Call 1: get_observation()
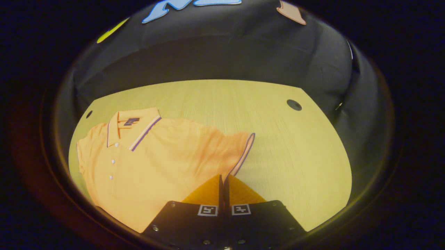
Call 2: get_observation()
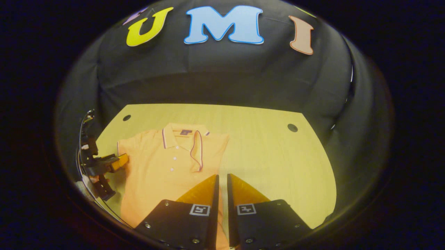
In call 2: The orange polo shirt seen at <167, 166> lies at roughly 0.291m from the camera.
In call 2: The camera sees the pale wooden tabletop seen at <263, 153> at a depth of 0.352m.
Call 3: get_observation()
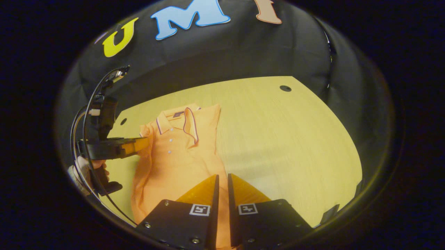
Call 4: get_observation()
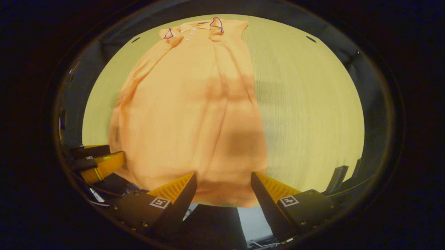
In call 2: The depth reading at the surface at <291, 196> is 0.217m.
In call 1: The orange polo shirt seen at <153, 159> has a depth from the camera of 0.156m.
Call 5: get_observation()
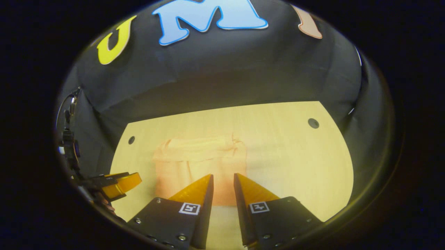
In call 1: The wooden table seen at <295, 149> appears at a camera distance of 0.189m.
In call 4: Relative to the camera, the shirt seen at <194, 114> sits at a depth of 0.155m.
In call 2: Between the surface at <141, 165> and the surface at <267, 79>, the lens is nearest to the surface at <141, 165>.
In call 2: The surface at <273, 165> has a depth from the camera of 0.311m.
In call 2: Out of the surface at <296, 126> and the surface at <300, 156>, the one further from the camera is the surface at <296, 126>.
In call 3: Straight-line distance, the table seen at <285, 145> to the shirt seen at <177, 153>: 0.281m.
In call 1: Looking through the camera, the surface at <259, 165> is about 0.167m away.
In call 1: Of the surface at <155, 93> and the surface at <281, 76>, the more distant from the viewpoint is the surface at <281, 76>.
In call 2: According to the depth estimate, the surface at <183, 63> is 0.404m from the camera.
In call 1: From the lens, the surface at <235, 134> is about 0.201m away.
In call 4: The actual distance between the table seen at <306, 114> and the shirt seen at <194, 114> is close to 0.180m.
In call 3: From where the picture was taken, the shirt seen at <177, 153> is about 0.278m away.
